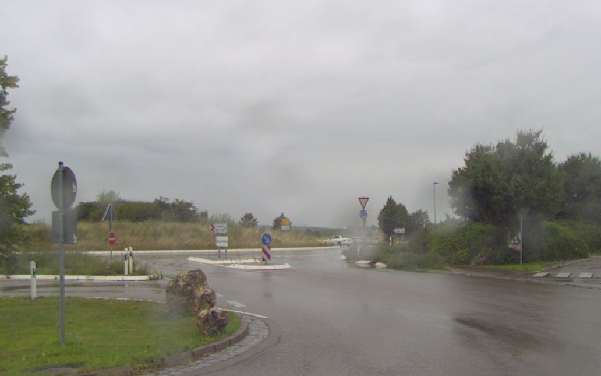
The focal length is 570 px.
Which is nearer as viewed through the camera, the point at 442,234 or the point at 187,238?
the point at 442,234

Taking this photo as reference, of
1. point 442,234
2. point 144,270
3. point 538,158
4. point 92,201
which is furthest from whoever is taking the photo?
point 92,201

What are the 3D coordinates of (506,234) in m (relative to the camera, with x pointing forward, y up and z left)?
(29.59, -2.31, -10.46)

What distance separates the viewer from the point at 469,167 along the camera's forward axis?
1144 inches

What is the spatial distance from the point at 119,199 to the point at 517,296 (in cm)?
5262

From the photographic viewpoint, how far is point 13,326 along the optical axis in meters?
9.16

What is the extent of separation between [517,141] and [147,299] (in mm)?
22831

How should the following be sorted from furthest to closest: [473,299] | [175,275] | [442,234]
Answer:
[442,234], [473,299], [175,275]

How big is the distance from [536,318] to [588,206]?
39381mm

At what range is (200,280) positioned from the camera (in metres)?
11.6

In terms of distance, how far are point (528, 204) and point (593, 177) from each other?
21.1 metres

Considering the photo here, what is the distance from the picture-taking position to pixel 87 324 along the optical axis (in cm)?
955

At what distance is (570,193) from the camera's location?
1819 inches

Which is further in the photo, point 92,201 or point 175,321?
point 92,201

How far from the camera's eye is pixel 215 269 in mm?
46729

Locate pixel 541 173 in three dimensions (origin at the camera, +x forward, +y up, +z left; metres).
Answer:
(28.41, 0.64, -11.62)

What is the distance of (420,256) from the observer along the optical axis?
1115 inches

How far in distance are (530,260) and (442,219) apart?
832cm

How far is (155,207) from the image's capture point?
201 feet

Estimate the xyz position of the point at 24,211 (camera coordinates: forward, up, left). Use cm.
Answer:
(1243, -51, 613)

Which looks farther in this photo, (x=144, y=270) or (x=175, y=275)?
(x=144, y=270)

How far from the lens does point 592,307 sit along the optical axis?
38.4ft

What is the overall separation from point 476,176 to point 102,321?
872 inches
